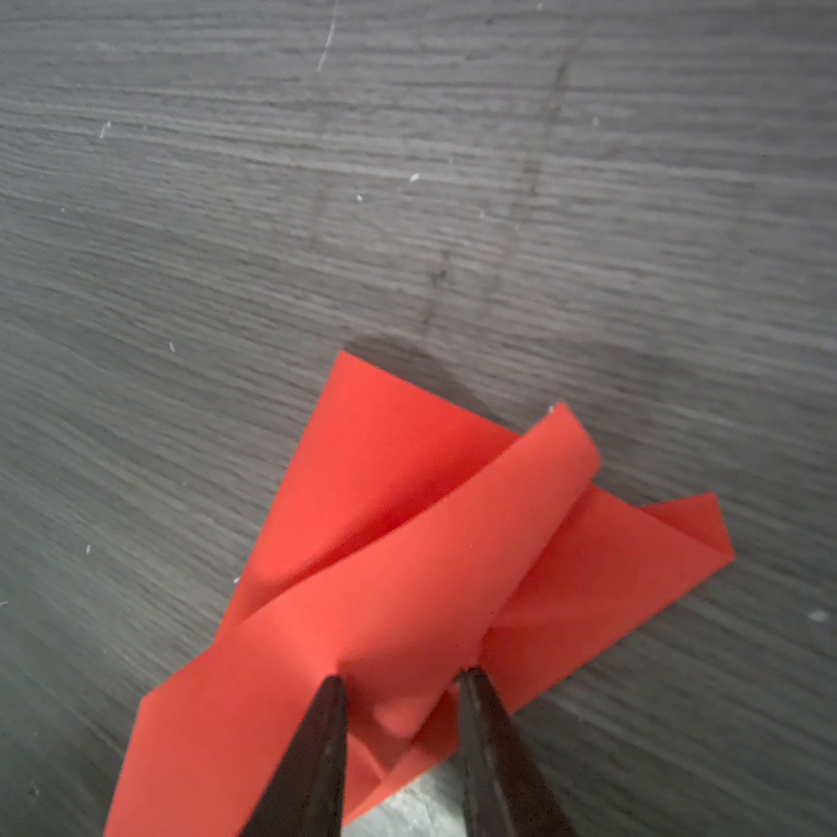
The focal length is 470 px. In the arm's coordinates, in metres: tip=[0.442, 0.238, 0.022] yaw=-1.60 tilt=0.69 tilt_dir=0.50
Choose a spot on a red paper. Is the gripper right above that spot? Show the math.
Red paper: at (406, 550)
Spot straight below the gripper: (405, 691)
Error right in the picture ≈ 0.003 m
Error up in the picture ≈ 0.027 m
Picture right, in the arm's axes = (cos(yaw), sin(yaw)) = (cos(-1.60), sin(-1.60)) = (-0.029, -1.000)
Picture up, in the arm's axes = (-sin(yaw), cos(yaw)) = (1.000, -0.029)
Move = error right × picture right + error up × picture up = 0.003 × (-0.029, -1.000) + 0.027 × (1.000, -0.029) = (0.027, -0.004) m
Target = tip + move = (0.442, 0.238) + (0.027, -0.004) = (0.469, 0.234) m
Distance to move = √(0.027² + (-0.004)²) = 0.027 m
Lined up (within 0.02 m)? 0.027 ≥ 0.02, so no
